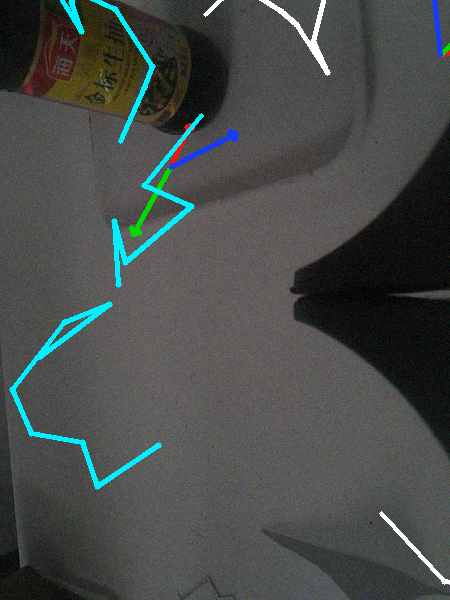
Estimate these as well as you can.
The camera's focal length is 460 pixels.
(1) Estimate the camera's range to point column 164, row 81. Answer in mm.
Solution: 276 millimetres.
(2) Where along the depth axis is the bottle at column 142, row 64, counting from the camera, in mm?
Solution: 262 millimetres.
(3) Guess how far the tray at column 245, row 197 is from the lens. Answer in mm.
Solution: 305 millimetres.
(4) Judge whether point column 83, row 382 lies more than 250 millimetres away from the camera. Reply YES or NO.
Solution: YES.
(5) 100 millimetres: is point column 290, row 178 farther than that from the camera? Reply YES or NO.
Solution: YES.
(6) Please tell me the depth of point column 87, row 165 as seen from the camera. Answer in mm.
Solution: 456 millimetres.
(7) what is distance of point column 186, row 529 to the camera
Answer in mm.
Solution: 378 millimetres.
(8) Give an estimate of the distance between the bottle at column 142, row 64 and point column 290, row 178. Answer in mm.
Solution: 107 millimetres.
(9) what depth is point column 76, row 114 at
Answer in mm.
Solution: 463 millimetres.
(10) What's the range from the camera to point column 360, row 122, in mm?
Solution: 246 millimetres.
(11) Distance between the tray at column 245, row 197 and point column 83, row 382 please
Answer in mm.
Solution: 287 millimetres.
